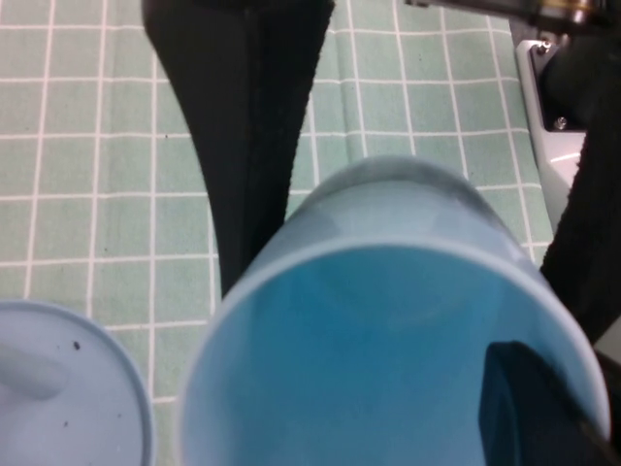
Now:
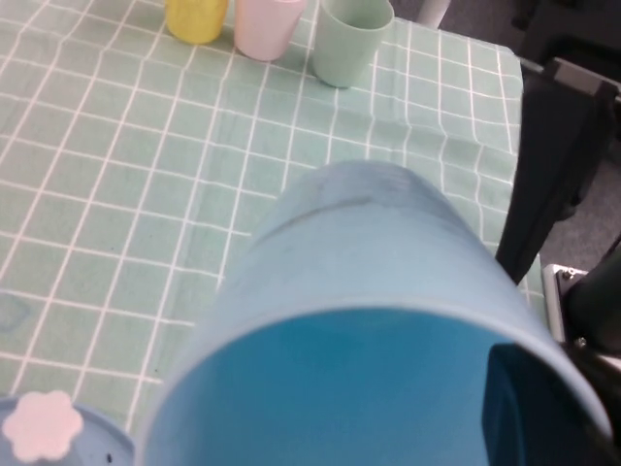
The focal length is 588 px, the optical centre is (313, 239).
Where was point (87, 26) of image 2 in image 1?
out of view
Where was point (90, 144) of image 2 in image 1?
out of view
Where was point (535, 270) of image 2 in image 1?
[507, 48]
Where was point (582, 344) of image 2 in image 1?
[563, 124]
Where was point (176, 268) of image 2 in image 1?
[101, 136]
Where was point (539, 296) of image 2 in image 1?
[514, 81]
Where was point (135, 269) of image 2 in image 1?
[57, 146]
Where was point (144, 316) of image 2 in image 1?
[79, 196]
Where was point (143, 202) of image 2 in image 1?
[48, 68]
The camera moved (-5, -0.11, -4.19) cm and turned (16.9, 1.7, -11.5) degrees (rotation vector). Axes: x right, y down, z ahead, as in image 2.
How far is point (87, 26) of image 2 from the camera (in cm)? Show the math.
Match in image 1: out of view, so can't triangulate
Depth ≈ 61.2 cm
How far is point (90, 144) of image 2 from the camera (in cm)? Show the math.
Match in image 1: out of view, so can't triangulate
Depth ≈ 52.6 cm
